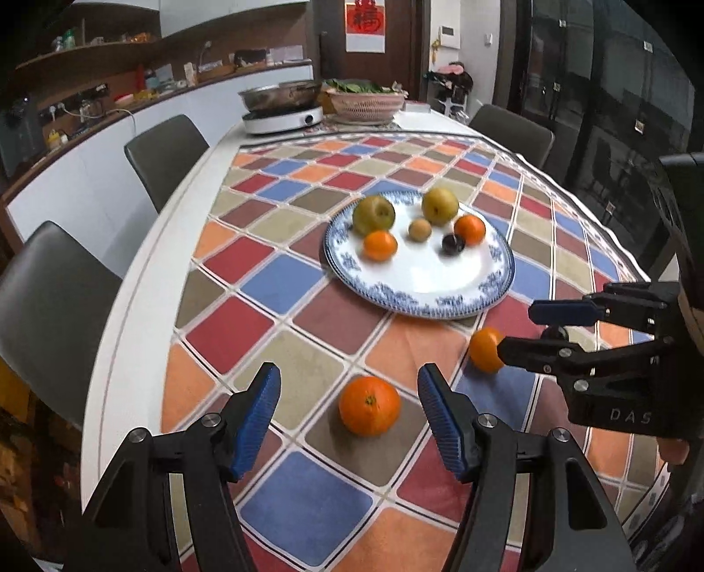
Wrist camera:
- Is point [356, 312] nearer the camera than point [320, 449] is? Answer yes or no.
- no
- If I'm looking through this camera, how far away is point [123, 346]?
- 21.9 cm
- is point [247, 159] further away than 68 cm from cam
Answer yes or no.
- no
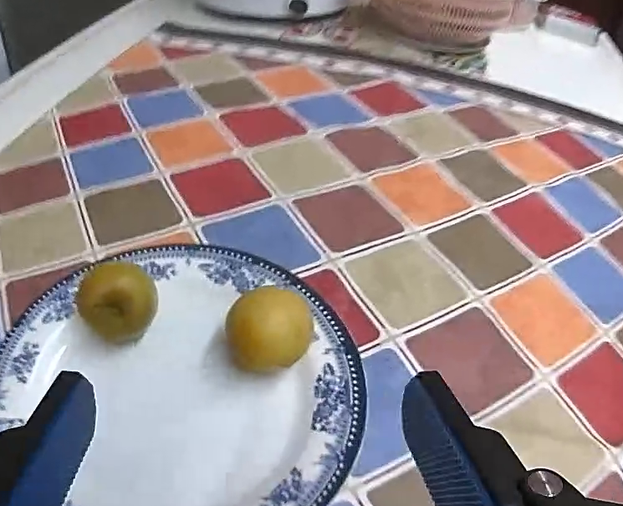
- Is point [193, 37] nearer the camera than point [275, 444] is? Answer yes or no.
- no
- If I'm looking through this camera, how far away is point [494, 92]?
- 60.8 cm
- is point [51, 28] further away than 30 cm from cam
Answer yes or no.
- yes
